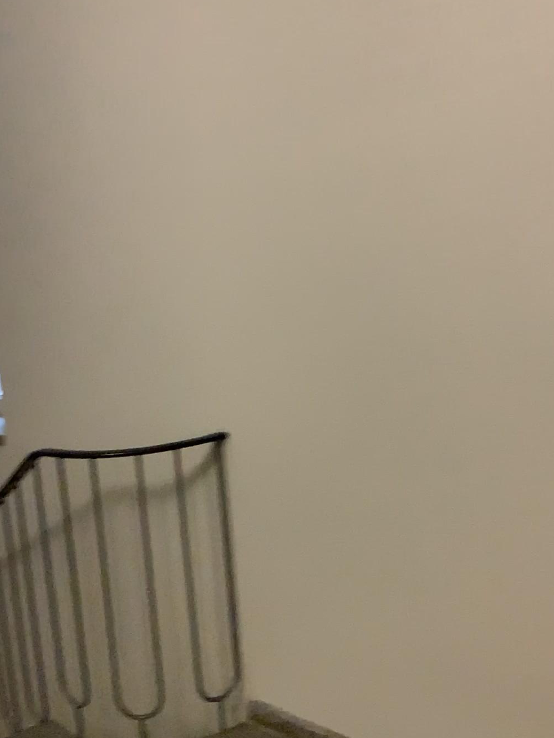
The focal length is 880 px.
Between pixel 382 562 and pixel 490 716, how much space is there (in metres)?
0.45

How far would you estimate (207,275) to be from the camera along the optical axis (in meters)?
2.62

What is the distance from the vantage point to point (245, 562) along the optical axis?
2703 mm

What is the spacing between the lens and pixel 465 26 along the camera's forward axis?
192cm

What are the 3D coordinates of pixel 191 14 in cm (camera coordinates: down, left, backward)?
(-100, 24, -250)

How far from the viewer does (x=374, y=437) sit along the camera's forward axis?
2284 mm

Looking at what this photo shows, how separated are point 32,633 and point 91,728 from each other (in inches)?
17.5

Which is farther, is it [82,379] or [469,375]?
[82,379]

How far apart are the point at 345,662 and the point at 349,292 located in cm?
104

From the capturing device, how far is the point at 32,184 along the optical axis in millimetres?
3180

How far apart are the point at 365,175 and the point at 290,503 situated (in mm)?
950

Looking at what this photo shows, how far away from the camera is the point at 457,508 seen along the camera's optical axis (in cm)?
214

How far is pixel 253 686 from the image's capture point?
9.06 ft

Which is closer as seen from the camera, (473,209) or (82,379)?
(473,209)

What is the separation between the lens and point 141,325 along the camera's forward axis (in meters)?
2.87

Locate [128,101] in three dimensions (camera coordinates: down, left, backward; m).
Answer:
(-0.83, 0.46, -2.74)

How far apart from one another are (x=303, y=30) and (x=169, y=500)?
1.54m

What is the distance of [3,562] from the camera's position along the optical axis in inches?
141

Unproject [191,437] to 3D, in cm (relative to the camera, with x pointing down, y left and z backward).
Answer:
(22, 27, -276)

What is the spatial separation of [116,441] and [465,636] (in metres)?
1.42
